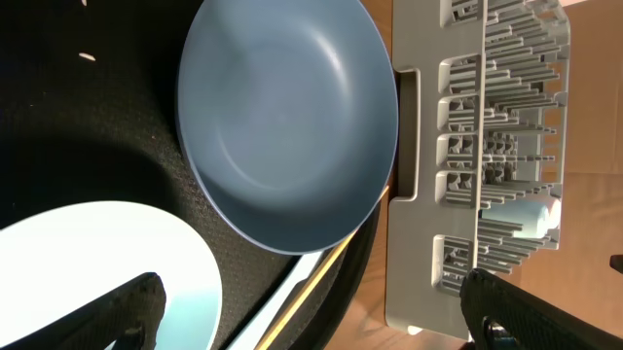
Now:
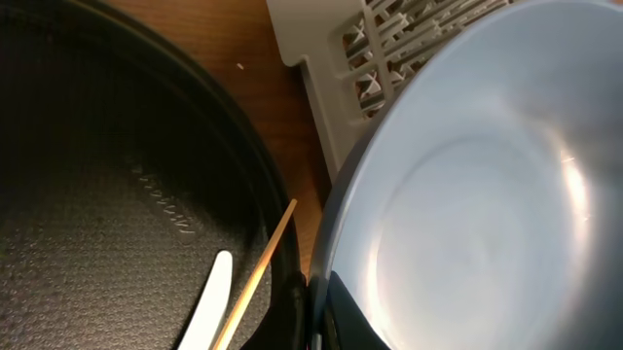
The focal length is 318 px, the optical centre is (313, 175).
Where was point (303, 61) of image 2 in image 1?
[411, 72]
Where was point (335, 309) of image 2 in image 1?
on the gripper
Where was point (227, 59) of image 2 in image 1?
hidden
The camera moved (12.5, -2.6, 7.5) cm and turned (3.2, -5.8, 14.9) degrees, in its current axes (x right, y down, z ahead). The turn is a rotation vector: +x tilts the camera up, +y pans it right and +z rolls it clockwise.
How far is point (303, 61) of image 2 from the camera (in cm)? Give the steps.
Match in image 1: (411, 72)
Lens distortion: small
Corrected for the turn = (411, 72) rotated by (-3.2, 5.8, -14.9) degrees = (416, 62)
Shift in x = 416 - 303 = 113 px
Pixels from centre = 416 - 313 = 103 px
Depth = (focal length × move right - pixels from centre × move ahead) / shift = (318 × 12.5 - 103 × 7.5) / 113 = (3975 - 772.5) / 113 = 3202.5 / 113 = 28.3 cm
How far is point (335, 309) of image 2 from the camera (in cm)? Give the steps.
Match in image 1: it moves with the camera, so can't triangulate
Depth by eye ≈ 6.8 cm
